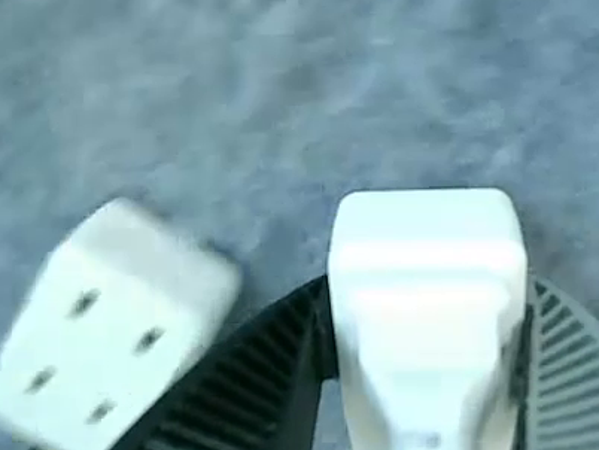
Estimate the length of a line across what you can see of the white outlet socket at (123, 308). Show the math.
Real size ≈ 5.1 cm
Edges: (38, 448), (172, 230)
Size in the image = √((172 − 38)² + (448 − 230)²) = 256 px
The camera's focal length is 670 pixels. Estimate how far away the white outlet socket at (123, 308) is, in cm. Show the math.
Distance from the camera = focal length × real size / size in the image = 670 × 5.1 / 256 = 13.3 cm
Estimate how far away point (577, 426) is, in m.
0.09
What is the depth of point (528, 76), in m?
0.12
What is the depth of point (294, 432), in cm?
9.9
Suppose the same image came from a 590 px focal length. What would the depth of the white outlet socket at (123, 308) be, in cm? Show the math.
Distance from the camera = focal length × real size / size in the image = 590 × 5.1 / 256 = 11.8 cm
